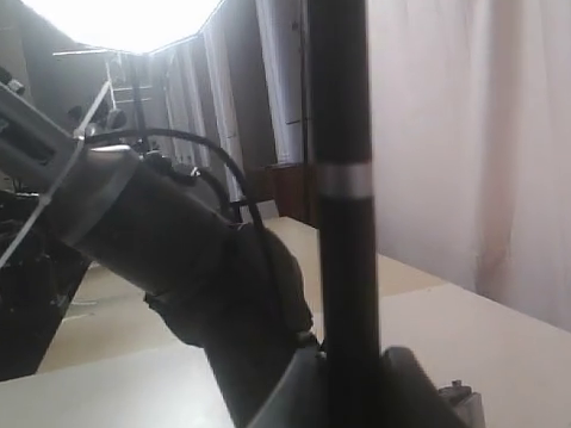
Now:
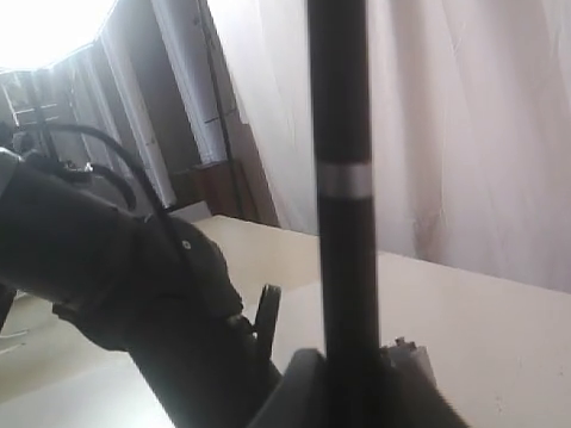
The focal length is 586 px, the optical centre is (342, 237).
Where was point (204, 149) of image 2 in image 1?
[282, 149]
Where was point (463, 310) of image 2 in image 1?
[516, 356]
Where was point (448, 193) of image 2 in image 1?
[518, 233]
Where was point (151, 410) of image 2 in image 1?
[201, 400]
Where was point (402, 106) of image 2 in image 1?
[484, 139]
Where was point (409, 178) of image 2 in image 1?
[480, 211]
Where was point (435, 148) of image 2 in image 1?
[512, 186]
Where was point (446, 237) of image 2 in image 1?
[509, 276]
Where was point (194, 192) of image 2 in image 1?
[266, 190]
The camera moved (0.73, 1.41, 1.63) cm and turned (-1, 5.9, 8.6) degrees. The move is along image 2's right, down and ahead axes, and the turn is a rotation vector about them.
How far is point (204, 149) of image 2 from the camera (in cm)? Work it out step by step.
In image 1: (282, 149)
Lens distortion: small
Corrected for the turn = (282, 149) rotated by (1, -5.9, -8.6) degrees = (207, 152)
Parallax in x = 207 - 204 = 3 px, too small to triangulate
Estimated depth ≈ 350.8 cm
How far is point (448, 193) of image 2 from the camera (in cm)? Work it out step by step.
In image 1: (518, 233)
Lens distortion: small
Corrected for the turn = (518, 233) rotated by (1, -5.9, -8.6) degrees = (451, 202)
Parallax in y = 202 - 193 = 9 px, too small to triangulate
Estimated depth ≈ 104.8 cm
